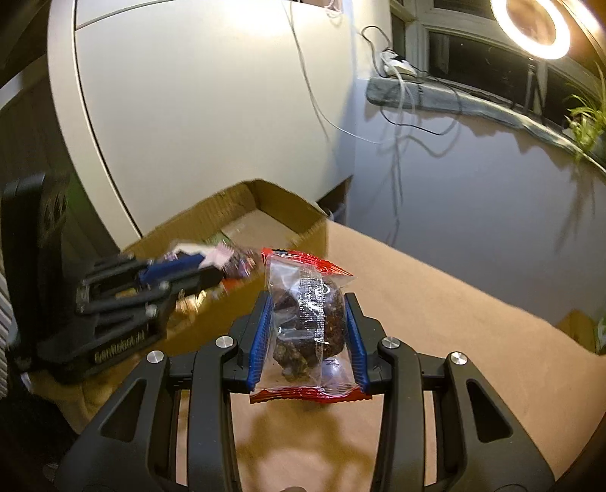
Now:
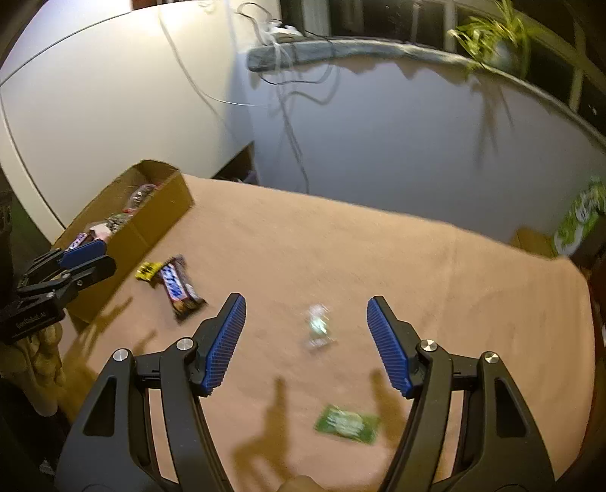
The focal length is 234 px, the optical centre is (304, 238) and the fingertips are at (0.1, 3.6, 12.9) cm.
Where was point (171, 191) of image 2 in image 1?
[314, 240]
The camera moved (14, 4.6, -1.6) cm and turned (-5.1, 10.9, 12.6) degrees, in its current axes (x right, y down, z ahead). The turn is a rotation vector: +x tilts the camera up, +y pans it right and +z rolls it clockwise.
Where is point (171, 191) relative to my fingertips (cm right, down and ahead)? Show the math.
In image 1: (314, 240)
Lens distortion: too large to triangulate
Depth ≈ 27.7 cm
Right of the camera ≈ -18.1 cm
Down from the camera ≈ -6.4 cm
From the fingertips = (right, down, depth) - fingertips = (-18.1, -6.4, 27.7) - (0.1, 3.6, 12.9) = (-18.2, -10.0, 14.8) cm
Between the fingers? no
